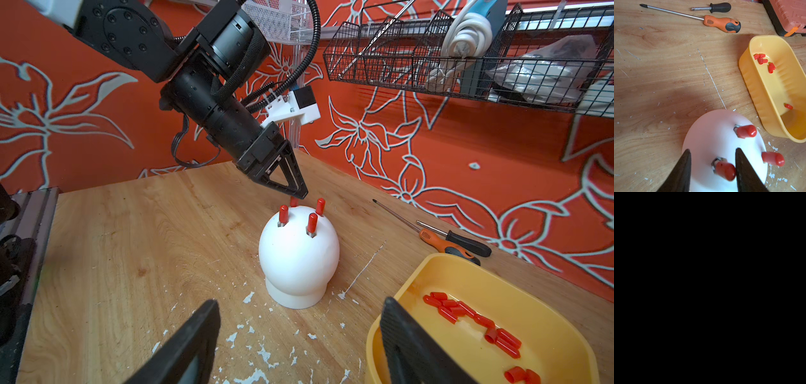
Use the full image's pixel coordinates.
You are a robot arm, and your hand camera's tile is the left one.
Quick sanity check: is the white dome seen at (298, 252) closer than 9.8cm to the end effector tips?
A) Yes
B) No
B

